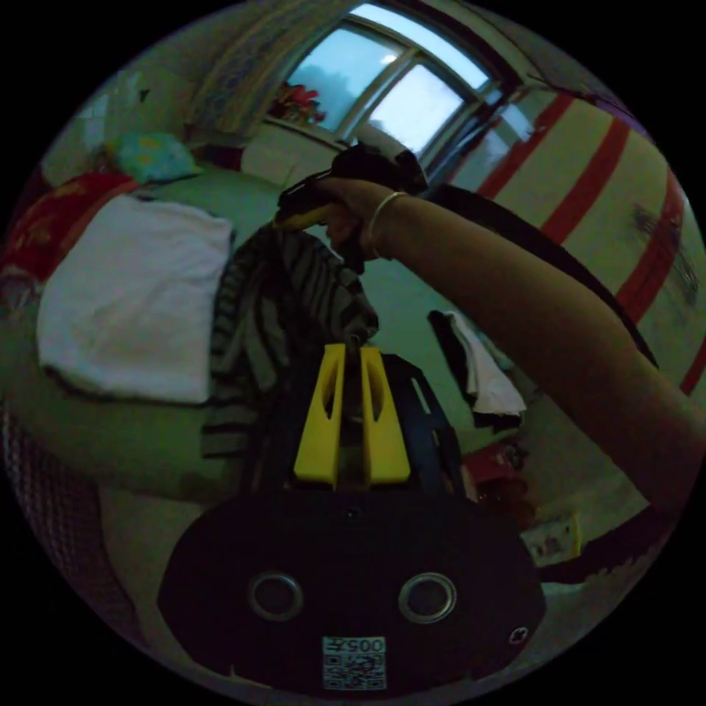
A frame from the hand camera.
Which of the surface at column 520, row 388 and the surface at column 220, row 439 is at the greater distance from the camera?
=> the surface at column 520, row 388
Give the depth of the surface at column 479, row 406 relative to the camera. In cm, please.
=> 76.7 cm
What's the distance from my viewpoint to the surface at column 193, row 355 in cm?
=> 31.1 cm
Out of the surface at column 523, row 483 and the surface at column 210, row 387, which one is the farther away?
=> the surface at column 523, row 483
